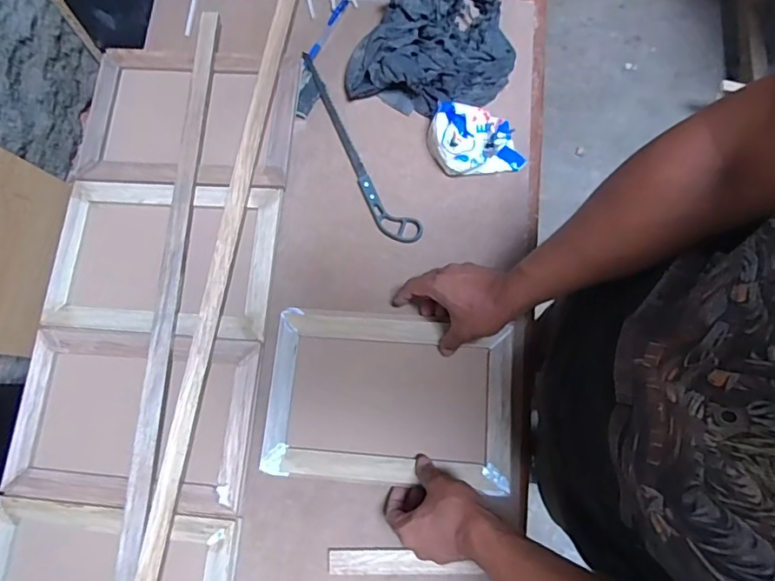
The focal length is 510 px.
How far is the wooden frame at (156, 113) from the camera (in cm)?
72.4
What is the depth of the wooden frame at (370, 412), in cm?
63.4
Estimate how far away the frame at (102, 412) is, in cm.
64.1
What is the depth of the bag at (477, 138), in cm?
67.2
